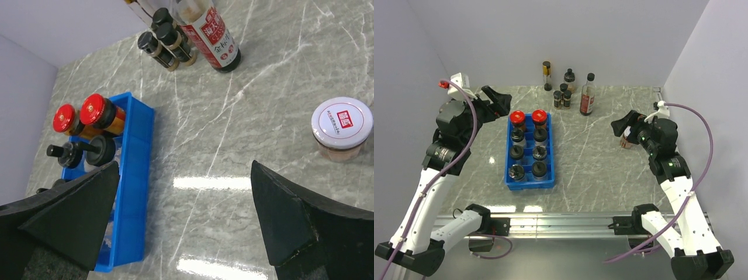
> Sideways, where's the jar at column 342, row 125 compared to the fingertips? Tell me briefly.
Looks like 7.0 in right.
> How far past the fingertips, in the pointing direction, is the jar at column 342, row 125? Tell me briefly.
I'd say 3.9 in.
